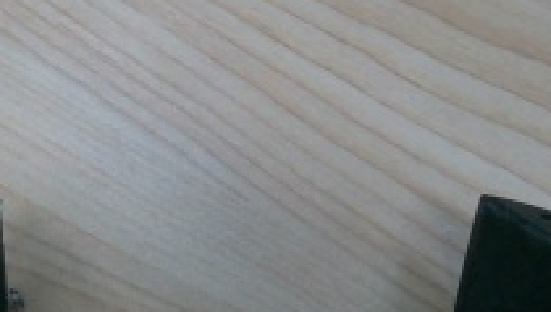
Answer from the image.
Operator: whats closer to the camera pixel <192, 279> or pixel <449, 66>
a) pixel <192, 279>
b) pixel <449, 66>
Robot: a)
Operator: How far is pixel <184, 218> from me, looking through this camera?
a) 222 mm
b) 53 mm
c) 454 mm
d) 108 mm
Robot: d)
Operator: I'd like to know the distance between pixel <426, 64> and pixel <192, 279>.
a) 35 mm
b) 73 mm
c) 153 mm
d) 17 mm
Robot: b)
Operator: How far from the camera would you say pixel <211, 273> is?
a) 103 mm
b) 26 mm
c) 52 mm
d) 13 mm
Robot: a)
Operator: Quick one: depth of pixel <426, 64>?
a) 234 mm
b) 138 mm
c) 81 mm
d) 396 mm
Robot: b)
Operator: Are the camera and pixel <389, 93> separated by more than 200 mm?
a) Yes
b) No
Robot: b)
